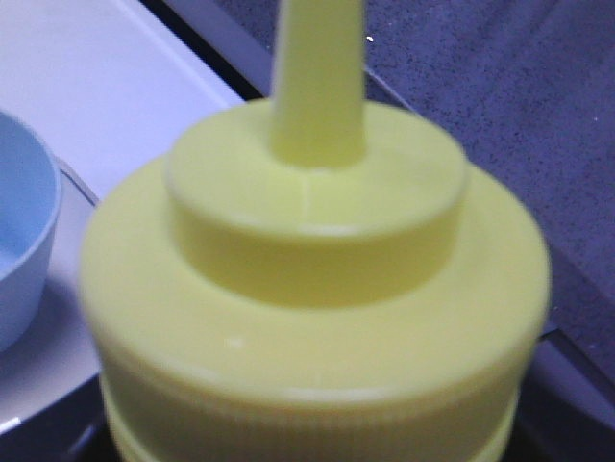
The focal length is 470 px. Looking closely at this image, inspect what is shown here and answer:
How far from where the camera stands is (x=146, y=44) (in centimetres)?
35.6

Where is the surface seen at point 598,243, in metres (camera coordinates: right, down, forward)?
(0.166, 0.014, 0.275)

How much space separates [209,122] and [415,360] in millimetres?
47

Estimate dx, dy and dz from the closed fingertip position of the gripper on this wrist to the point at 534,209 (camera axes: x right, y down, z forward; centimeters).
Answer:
(12.6, -3.8, 15.2)

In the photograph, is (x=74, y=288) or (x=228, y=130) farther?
(x=74, y=288)

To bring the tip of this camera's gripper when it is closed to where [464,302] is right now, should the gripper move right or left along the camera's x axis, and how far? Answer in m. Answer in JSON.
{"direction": "right", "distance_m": 0.018}

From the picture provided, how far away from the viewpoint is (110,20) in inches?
13.98

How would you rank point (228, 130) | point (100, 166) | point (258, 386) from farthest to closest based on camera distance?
point (100, 166)
point (228, 130)
point (258, 386)

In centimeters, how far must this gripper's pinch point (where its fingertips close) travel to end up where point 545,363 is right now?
26.7

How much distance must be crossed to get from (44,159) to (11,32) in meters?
0.228

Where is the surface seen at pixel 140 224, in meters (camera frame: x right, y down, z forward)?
(-0.023, 0.001, 0.064)

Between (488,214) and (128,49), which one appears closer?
(488,214)

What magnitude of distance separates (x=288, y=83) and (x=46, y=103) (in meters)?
0.289

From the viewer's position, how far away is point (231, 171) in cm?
6.1

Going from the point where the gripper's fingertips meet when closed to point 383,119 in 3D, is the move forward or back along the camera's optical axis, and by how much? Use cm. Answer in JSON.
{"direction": "back", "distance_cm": 4.1}

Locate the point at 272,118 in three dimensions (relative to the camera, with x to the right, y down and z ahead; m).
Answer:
(-0.005, -0.014, 0.067)

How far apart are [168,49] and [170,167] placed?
33.5cm

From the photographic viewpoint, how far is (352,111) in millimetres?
64

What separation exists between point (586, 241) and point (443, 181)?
0.253 m

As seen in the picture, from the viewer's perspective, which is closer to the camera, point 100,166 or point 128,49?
point 100,166

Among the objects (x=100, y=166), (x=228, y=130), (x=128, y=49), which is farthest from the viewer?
(x=128, y=49)

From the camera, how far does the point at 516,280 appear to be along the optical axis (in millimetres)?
61

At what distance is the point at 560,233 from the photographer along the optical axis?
26.7cm

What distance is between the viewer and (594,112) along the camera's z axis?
0.359 metres

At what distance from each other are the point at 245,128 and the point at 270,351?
3.5 cm

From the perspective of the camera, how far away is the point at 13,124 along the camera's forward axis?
154mm

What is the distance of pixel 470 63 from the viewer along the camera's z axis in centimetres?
32.6
